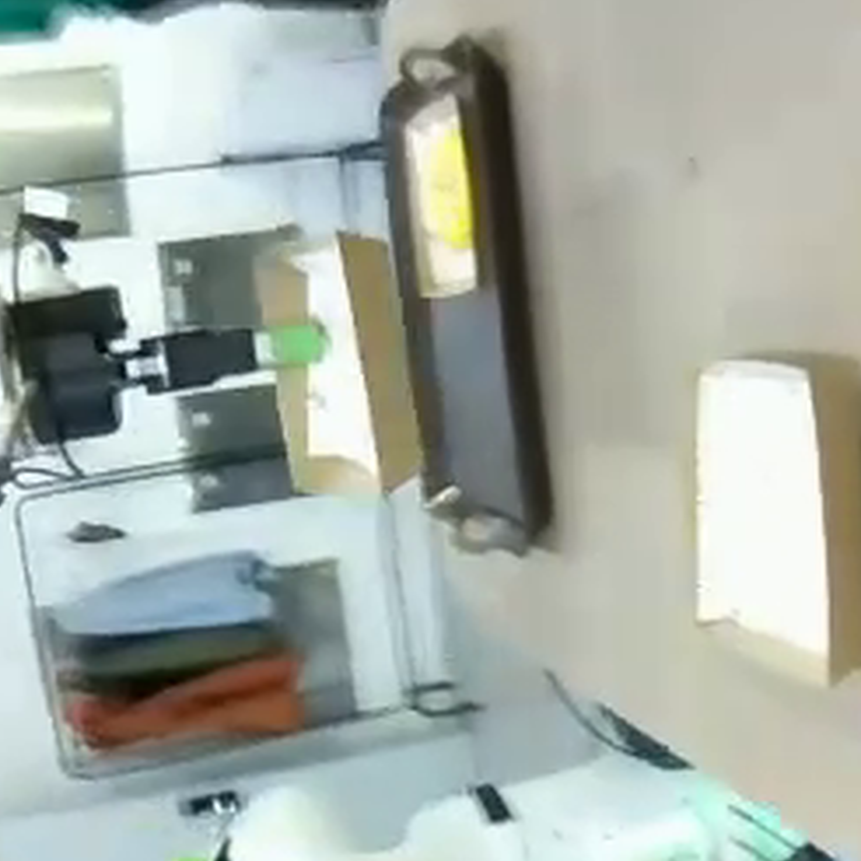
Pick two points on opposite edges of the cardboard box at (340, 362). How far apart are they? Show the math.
Physical size ≈ 14.1 cm
Edges: (317, 238), (365, 492)
Apparent size = √((365 - 317)² + (492 - 238)²) = 258 px
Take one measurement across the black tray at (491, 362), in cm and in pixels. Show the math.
Physical size ≈ 40.0 cm
Edges: (437, 49), (491, 547)
Apparent size = √((491 - 437)² + (547 - 49)²) = 501 px
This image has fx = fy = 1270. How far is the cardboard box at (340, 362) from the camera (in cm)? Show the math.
Distance from the camera = focal length × physical size / apparent size = 1270 × 14.1 / 258 = 69.4 cm
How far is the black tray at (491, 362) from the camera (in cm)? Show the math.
Distance from the camera = focal length × physical size / apparent size = 1270 × 40.0 / 501 = 101.4 cm
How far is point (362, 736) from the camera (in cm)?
457.2
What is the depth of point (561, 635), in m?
0.952
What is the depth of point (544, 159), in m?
0.823
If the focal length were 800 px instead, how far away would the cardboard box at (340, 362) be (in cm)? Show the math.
Distance from the camera = focal length × physical size / apparent size = 800 × 14.1 / 258 = 43.7 cm
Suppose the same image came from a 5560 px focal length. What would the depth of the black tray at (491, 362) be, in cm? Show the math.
Distance from the camera = focal length × physical size / apparent size = 5560 × 40.0 / 501 = 443.9 cm
